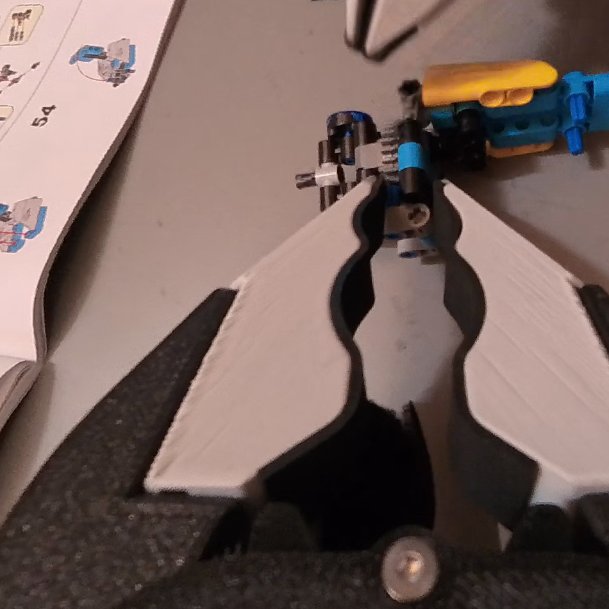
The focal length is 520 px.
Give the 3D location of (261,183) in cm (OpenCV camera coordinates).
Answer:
(-1.5, -4.8, 20.2)

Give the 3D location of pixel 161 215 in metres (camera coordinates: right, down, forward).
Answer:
(-0.053, -0.037, 0.215)

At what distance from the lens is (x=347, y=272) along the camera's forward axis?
99mm

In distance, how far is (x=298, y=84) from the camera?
20.9 centimetres

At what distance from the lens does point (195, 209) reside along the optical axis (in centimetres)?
21.0

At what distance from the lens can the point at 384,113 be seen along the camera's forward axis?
189mm

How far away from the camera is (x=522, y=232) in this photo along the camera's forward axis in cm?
15.8

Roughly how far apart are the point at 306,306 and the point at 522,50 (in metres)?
0.15

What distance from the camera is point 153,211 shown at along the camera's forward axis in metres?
0.22

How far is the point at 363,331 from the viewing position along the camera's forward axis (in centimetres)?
17.1

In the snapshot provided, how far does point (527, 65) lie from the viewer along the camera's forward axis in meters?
0.13

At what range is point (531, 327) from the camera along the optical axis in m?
0.08

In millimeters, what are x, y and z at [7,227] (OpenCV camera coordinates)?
(-108, -32, 223)
